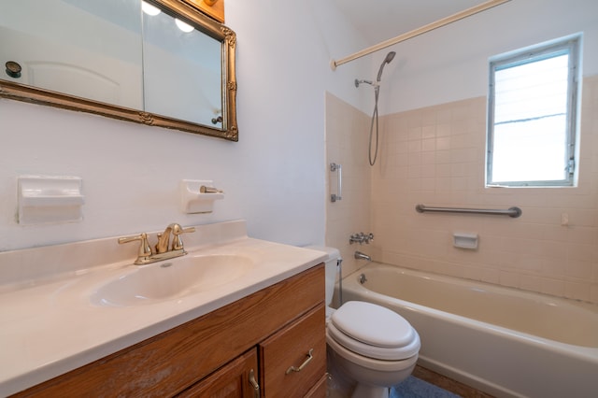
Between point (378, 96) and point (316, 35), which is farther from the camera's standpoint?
point (378, 96)

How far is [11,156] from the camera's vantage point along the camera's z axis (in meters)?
0.57

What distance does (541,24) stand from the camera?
1.56 meters

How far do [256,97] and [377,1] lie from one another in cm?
132

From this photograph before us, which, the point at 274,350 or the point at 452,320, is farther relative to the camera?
the point at 452,320

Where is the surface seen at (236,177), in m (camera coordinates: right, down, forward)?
(-0.29, -0.10, 1.05)

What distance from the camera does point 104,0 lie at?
2.31 feet

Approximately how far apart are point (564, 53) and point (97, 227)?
2.79m

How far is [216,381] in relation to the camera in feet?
1.49

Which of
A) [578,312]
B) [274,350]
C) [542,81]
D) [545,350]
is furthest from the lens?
[542,81]

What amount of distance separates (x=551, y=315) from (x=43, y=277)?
2463 millimetres

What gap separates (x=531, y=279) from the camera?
160 centimetres

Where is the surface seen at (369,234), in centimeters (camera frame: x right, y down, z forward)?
(67, 33, 218)

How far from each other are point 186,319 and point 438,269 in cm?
208

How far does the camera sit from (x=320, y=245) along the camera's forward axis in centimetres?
157

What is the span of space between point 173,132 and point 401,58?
6.96ft

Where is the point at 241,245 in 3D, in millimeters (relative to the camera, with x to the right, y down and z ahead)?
(-230, 185, 918)

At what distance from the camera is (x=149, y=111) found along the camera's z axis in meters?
0.79

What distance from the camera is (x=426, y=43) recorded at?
197cm

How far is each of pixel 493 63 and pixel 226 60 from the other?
2.03 metres

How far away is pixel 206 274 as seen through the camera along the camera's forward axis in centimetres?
78

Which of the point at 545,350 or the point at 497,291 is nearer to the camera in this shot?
the point at 545,350

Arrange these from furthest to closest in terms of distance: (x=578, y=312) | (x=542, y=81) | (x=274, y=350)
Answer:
(x=542, y=81) → (x=578, y=312) → (x=274, y=350)
